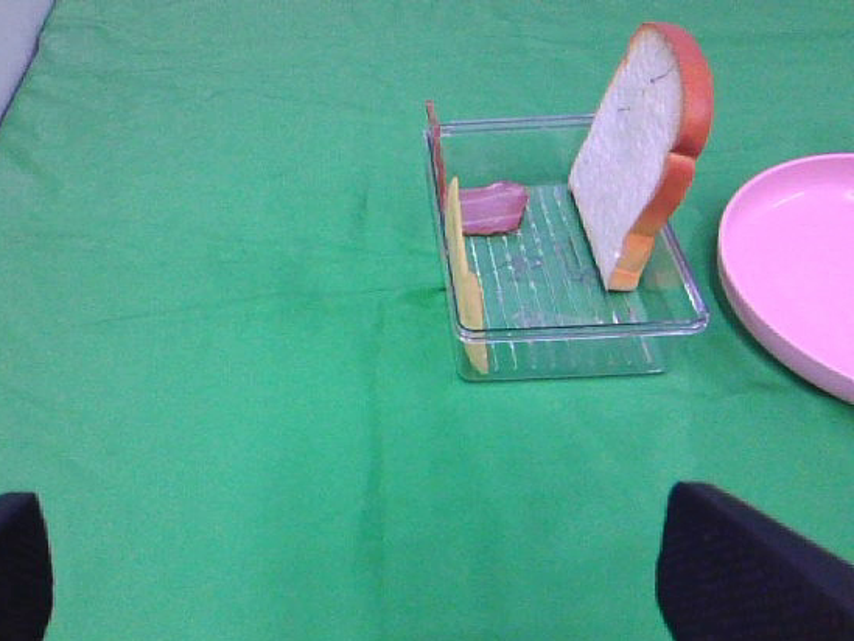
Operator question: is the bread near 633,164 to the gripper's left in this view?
no
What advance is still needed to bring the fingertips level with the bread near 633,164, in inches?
~13.7 in
